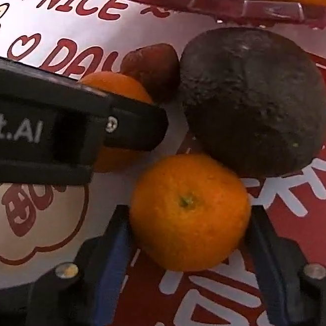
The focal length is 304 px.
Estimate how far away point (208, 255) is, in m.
0.099
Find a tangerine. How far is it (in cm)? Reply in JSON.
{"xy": [189, 211], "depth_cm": 9.9}
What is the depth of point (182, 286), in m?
0.118
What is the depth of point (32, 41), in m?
0.202
